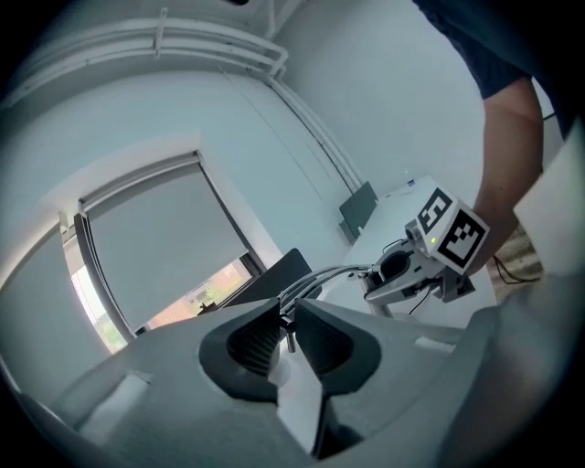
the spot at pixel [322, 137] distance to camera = 121.6 centimeters.
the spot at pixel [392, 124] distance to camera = 94.8 centimeters.
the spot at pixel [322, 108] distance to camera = 121.4 centimeters.
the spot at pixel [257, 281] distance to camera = 43.1 centimeters.
